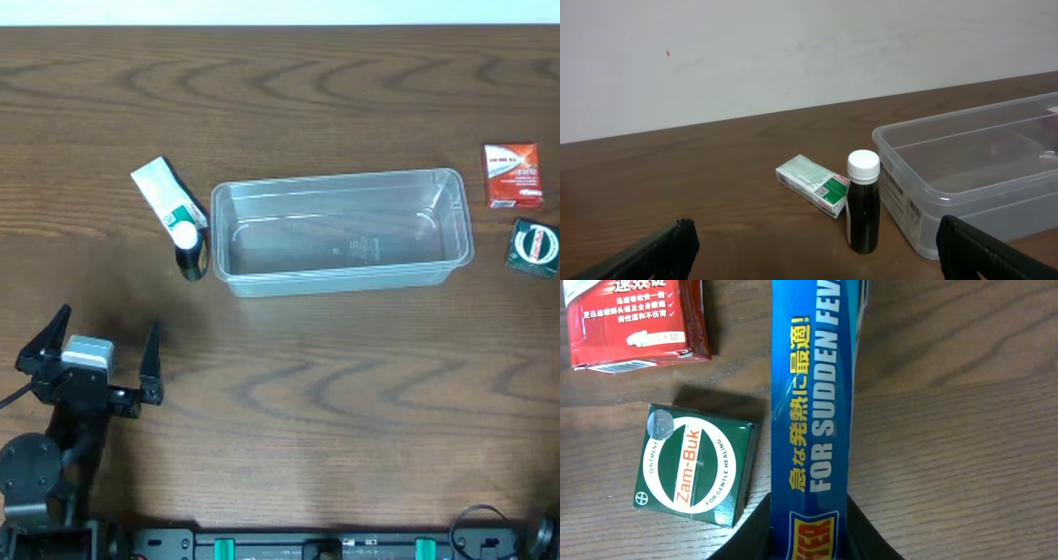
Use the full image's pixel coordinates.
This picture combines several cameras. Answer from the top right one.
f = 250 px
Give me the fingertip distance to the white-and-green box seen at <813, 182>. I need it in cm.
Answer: about 24.1 cm
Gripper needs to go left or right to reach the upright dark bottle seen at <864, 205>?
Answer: right
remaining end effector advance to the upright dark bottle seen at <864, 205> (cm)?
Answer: about 11.8 cm
